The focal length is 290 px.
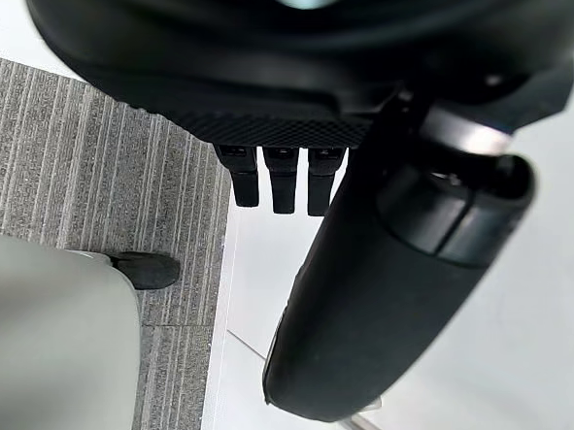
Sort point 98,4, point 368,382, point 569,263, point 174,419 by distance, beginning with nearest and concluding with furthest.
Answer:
point 98,4, point 368,382, point 569,263, point 174,419

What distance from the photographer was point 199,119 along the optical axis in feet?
0.232

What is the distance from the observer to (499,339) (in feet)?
0.460

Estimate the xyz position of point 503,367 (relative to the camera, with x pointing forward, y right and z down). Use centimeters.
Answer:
(13.7, 11.1, 7.8)

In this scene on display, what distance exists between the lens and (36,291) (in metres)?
0.179

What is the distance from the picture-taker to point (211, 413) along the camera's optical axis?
534 millimetres

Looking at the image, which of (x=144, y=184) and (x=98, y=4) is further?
(x=144, y=184)

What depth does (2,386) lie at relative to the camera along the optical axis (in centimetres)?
13.7

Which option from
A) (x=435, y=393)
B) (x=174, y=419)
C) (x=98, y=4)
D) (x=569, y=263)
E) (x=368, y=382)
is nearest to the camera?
(x=98, y=4)

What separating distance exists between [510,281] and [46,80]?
0.731m

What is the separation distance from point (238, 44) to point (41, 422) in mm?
201

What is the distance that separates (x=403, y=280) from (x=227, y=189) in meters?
0.631

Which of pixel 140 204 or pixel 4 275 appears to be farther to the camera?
pixel 140 204

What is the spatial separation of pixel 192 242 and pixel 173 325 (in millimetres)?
170

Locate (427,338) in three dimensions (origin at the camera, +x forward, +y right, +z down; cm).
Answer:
(5.8, 3.0, 2.6)

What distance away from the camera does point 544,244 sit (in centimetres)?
13.2

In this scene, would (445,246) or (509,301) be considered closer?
(445,246)

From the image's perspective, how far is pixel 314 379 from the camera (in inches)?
2.61

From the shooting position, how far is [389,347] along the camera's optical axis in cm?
5.9

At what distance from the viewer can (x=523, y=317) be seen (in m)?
0.134

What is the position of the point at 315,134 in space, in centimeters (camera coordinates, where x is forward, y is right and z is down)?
(7.5, 0.7, -2.1)

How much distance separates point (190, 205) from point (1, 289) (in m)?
0.459

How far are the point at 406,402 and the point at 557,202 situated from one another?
14.5 cm
